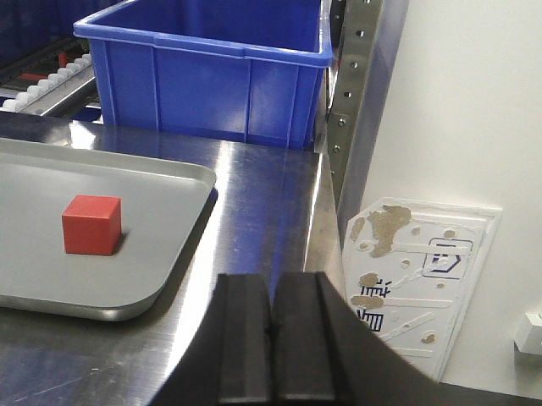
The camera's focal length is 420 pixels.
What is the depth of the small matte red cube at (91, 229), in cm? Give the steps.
Real size ≈ 5.1 cm
Edge pixels: (91, 195), (91, 254)
Apparent size = 254 - 195 = 59 px
Distance from the camera = focal length · real size / apparent size = 420 · 5.1 / 59 = 36.3 cm
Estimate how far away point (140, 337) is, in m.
0.30
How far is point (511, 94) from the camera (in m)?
0.77
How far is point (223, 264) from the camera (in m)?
0.38
